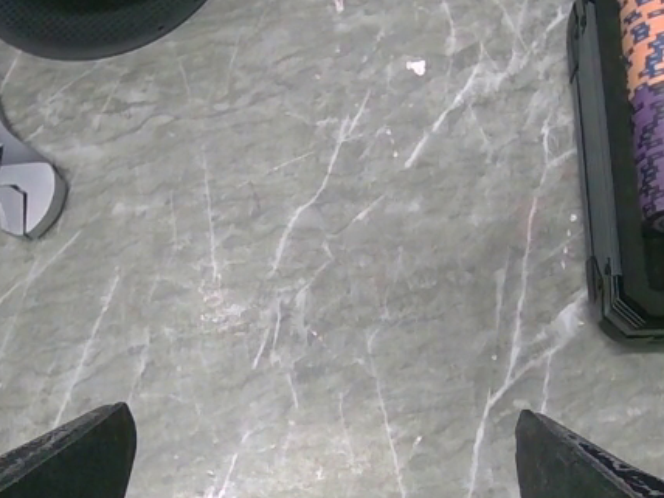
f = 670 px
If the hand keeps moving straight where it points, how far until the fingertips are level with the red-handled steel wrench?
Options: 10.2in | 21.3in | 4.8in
10.2in
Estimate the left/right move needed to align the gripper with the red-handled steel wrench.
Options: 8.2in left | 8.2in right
8.2in left
